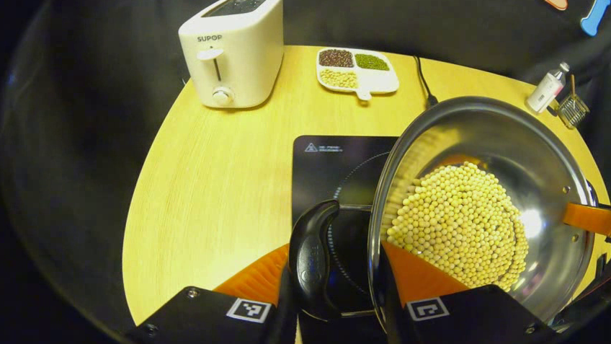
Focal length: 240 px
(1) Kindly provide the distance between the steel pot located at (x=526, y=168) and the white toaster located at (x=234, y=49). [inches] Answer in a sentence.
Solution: Taking depth into account, the steel pot located at (x=526, y=168) and the white toaster located at (x=234, y=49) are 15.1 in apart.
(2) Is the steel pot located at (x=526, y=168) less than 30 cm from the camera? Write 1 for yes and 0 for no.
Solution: 1
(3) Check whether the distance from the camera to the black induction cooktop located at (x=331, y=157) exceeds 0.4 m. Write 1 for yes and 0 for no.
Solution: 0
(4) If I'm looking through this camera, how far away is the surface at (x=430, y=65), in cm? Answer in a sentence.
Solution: Along the camera's viewing axis, the surface at (x=430, y=65) is 43.5 cm out.
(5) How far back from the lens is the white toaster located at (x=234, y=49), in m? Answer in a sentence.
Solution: The camera sees the white toaster located at (x=234, y=49) at a depth of 0.242 m.
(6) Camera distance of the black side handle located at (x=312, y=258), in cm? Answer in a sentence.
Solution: From the viewpoint of this photo, the black side handle located at (x=312, y=258) is 10.9 cm away.
